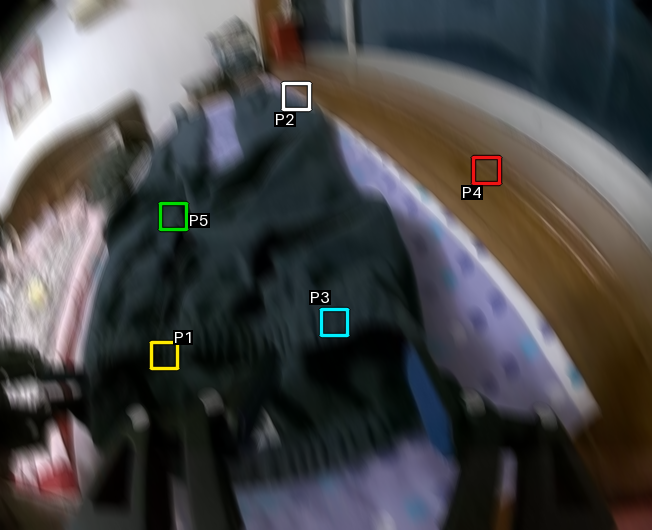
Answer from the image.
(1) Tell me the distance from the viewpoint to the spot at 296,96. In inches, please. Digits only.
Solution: 21.3
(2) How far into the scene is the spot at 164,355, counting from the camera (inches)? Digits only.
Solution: 6.0
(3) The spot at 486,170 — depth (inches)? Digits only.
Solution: 6.6
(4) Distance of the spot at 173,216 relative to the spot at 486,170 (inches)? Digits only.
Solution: 11.9
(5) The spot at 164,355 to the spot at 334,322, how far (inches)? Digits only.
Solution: 4.7
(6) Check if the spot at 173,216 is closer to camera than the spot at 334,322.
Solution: No.
